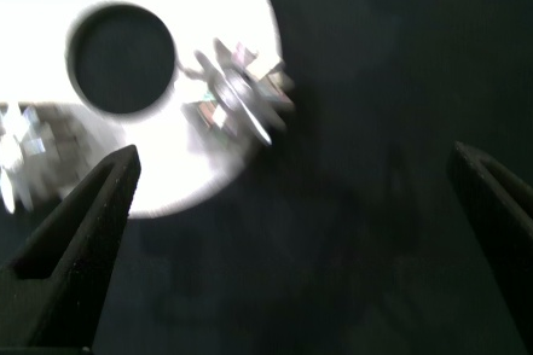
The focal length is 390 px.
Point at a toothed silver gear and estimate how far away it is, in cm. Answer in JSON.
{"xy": [18, 147], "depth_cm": 14.9}
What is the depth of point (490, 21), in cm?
17.2
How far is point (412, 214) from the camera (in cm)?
18.8
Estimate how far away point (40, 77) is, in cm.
17.5
